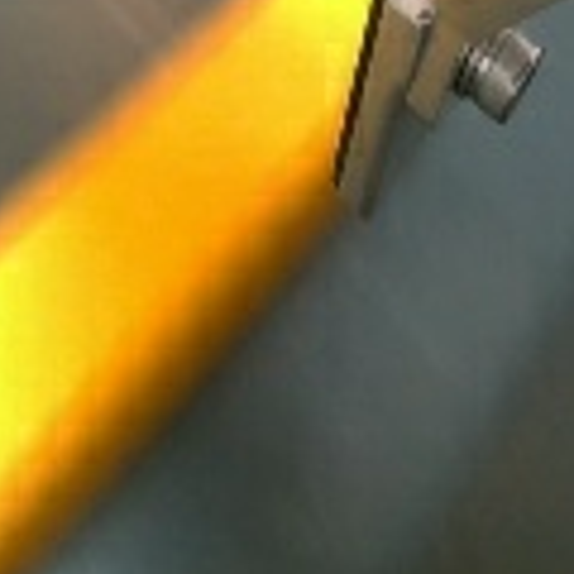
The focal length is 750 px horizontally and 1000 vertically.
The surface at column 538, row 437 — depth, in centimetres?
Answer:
20.6 cm.
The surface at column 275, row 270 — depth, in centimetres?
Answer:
19.4 cm.
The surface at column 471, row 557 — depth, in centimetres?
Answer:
19.2 cm.
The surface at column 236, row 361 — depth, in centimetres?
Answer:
19.7 cm.
